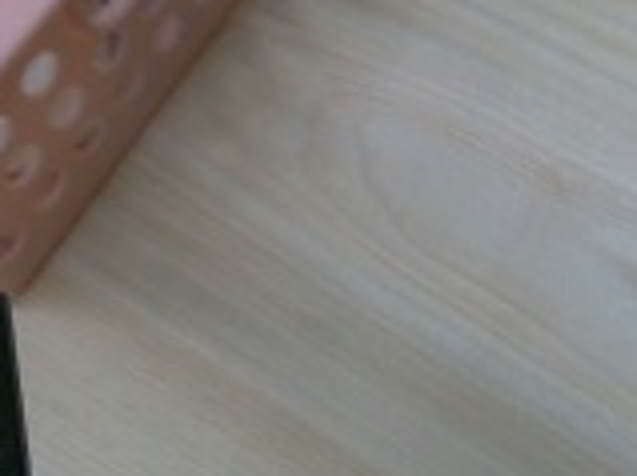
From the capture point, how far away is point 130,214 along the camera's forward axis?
0.707ft

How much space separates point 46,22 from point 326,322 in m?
0.095

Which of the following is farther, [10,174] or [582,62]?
[582,62]

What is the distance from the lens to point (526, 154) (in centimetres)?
21.1

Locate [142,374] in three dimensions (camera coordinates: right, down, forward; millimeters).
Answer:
(-41, 32, 204)

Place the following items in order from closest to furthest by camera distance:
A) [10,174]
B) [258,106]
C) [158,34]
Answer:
[10,174] < [158,34] < [258,106]

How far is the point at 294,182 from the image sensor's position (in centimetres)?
21.4

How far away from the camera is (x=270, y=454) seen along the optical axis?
0.643 feet

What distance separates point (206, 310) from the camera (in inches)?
8.15

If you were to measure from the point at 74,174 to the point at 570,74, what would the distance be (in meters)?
0.122

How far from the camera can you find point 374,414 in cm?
19.7

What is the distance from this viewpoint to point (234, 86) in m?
0.223

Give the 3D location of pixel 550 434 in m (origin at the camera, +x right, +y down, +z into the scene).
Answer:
(0.052, 0.044, 0.191)

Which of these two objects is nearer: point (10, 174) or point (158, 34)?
point (10, 174)

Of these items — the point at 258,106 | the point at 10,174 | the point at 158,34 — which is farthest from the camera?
the point at 258,106

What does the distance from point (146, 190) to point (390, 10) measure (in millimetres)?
77

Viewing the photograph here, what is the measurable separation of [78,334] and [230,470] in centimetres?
4.9

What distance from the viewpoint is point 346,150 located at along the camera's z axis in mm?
215

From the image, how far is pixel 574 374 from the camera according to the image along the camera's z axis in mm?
195

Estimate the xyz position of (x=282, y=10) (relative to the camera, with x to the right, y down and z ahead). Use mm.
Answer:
(-9, -59, 228)

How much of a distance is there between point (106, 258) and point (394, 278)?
0.070m

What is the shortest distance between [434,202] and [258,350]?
0.055 metres
